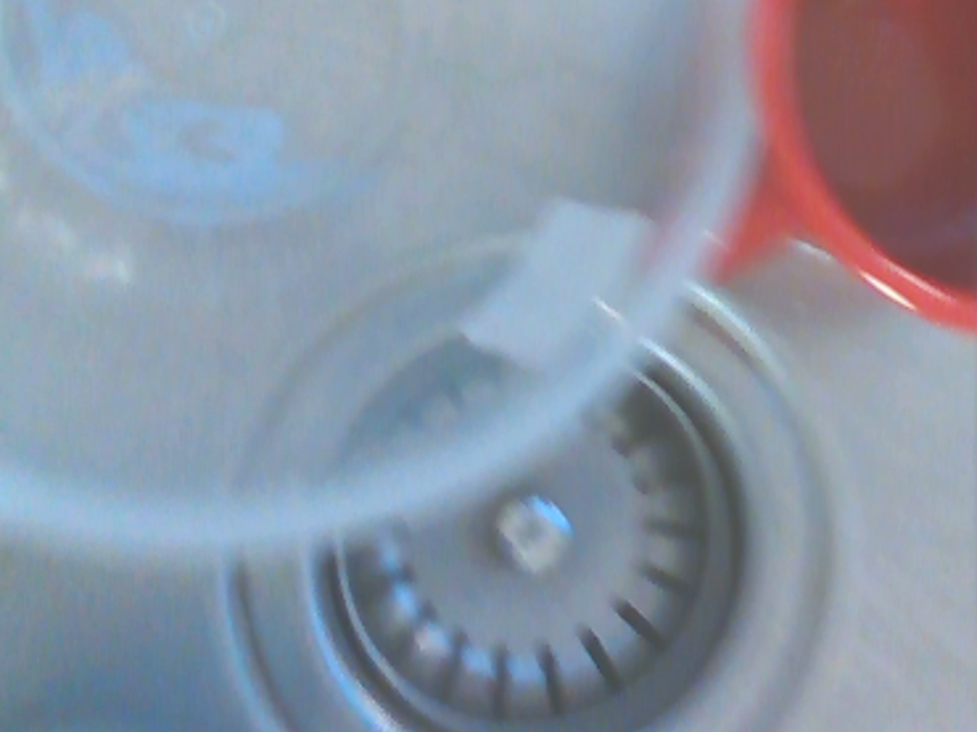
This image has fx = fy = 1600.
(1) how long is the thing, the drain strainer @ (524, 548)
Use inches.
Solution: Approximately 3.0 inches.
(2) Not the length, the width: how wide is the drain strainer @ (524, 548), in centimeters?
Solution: Approximately 5.2 centimeters.
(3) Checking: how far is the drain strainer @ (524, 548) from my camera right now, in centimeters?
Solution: Approximately 31.9 centimeters.
